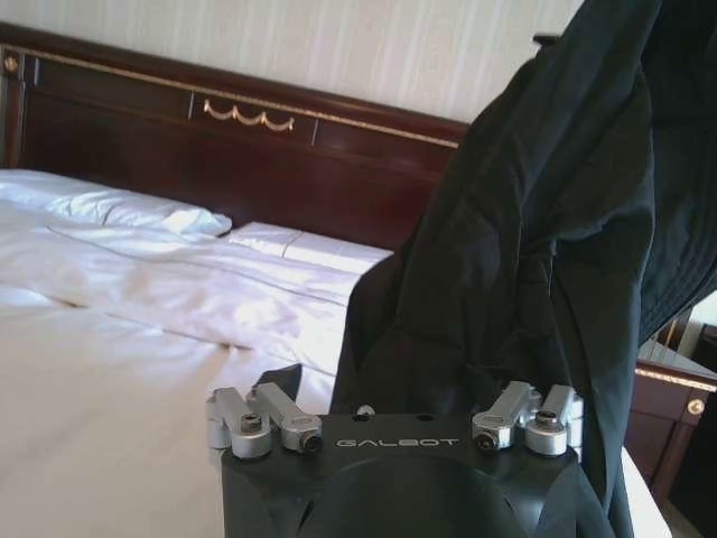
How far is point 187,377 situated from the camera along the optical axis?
0.56 meters

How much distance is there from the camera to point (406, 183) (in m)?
1.67

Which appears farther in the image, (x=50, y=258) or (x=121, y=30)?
(x=121, y=30)

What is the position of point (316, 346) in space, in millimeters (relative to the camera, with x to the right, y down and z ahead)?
(-71, 114, 698)

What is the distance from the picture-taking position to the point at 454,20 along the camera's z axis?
5.286 ft

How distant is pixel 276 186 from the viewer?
5.596ft

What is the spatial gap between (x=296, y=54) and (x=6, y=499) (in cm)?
166.4

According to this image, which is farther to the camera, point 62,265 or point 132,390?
point 62,265

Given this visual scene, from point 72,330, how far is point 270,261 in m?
0.45

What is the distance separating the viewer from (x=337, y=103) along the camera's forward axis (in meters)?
1.62

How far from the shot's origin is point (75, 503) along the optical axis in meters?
0.34

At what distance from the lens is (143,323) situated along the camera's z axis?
0.68 metres

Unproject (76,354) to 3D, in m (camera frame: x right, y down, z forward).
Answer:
(-0.350, 0.098, 0.537)

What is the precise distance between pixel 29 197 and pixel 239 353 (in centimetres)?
115.2

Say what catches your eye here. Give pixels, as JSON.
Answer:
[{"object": "raised cloth", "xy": [537, 224]}]

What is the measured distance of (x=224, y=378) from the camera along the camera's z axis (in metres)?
0.58

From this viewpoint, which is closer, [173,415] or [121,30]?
[173,415]

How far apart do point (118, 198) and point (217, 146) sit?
0.42 metres
